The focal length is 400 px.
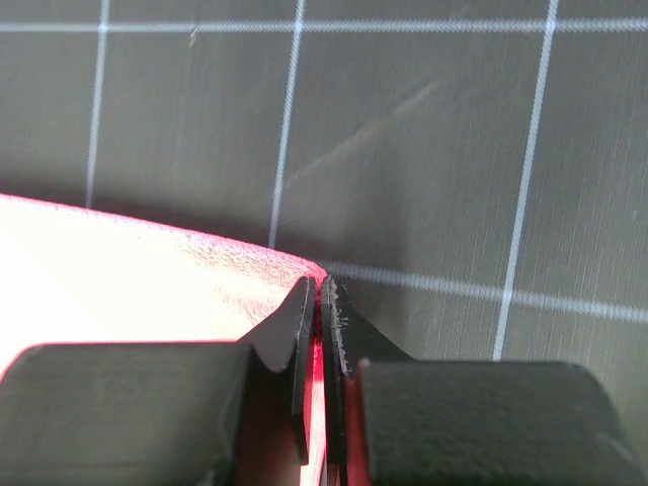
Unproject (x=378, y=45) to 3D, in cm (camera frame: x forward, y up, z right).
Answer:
(17.0, 8.5, 2.3)

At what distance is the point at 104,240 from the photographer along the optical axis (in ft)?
0.614

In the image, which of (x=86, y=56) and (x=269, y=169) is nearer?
(x=269, y=169)

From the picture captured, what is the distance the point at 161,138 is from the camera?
20.0 centimetres

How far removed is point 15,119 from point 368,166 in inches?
8.10

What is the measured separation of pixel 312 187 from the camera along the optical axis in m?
0.180

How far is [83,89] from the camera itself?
0.212m

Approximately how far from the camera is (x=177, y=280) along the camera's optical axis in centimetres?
18.0

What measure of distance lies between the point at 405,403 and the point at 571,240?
149 mm

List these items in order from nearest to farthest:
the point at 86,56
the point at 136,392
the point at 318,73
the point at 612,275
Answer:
the point at 136,392
the point at 612,275
the point at 318,73
the point at 86,56

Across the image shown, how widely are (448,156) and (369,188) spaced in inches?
1.39

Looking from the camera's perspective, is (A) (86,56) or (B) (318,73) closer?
(B) (318,73)

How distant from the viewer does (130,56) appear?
20.3 cm

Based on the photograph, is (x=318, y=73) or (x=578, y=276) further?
(x=318, y=73)

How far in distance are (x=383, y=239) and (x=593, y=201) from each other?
82 mm

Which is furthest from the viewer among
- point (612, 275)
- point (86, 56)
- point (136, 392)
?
point (86, 56)

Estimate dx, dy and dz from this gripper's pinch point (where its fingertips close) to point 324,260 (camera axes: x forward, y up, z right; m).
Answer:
(0.031, 0.010, 0.002)

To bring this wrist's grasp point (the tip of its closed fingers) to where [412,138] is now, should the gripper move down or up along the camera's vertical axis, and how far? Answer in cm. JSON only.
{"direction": "up", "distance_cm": 6.2}

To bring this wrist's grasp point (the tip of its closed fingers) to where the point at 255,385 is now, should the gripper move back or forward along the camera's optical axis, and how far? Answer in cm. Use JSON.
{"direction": "back", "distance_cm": 10.7}

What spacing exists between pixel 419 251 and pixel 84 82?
0.197 meters

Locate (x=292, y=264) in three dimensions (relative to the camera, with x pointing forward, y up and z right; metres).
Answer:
(0.166, -0.009, -0.014)

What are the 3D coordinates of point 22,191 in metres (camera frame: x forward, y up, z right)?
(0.225, 0.029, -0.174)

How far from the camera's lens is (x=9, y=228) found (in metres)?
0.203

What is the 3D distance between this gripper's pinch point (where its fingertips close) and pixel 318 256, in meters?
0.033

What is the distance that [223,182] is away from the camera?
0.192 meters

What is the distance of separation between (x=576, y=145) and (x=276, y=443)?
0.154 m

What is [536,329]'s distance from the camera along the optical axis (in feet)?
0.519
